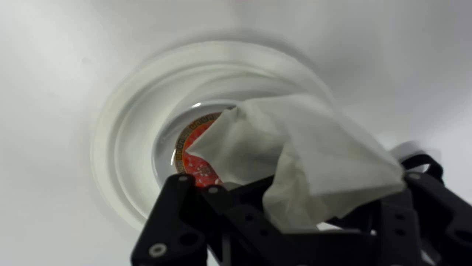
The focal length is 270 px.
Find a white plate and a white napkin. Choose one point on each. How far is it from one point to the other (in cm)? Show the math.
White plate: pixel (212, 74), depth ≈ 14.8 cm
White napkin: pixel (284, 136), depth ≈ 13.8 cm
Difference across the image ≈ 5.1 cm
Depth difference = 14.8 - 13.8 = 1.0 cm
Distance = √(difference across the image² + depth difference²) = √(5.1² + 1.0²) = 5.2 cm
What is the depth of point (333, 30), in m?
0.142
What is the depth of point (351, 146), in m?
0.126
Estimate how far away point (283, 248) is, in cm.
7.6
